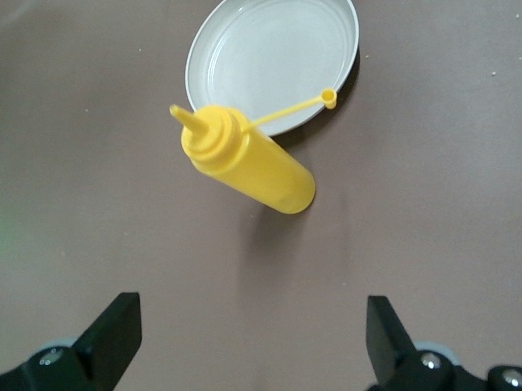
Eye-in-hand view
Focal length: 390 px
<question>Fingertips to the yellow bottle located at (245, 162), what's the distance? Measure in inches. Number only.</question>
<answer>4.3</answer>
